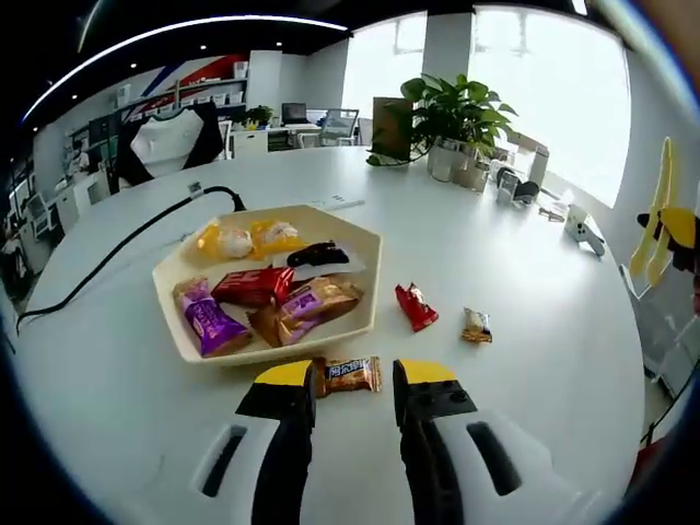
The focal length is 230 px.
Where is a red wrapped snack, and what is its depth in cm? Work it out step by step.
Pixel: (416, 306)
Endpoints: (407, 288), (427, 326)
Size in pixels = √((427 - 407)² + (326 - 288)²) = 43 px
Real size ≈ 3.6 cm
Distance from the camera = focal length × real size / size in pixels = 230 × 3.6 / 43 = 19.3 cm
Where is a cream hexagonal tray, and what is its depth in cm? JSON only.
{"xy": [365, 243], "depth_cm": 22.7}
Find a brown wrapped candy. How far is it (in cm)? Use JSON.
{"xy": [350, 375], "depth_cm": 13.0}
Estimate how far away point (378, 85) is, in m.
2.62
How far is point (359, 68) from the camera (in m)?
2.73
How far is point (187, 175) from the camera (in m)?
0.53
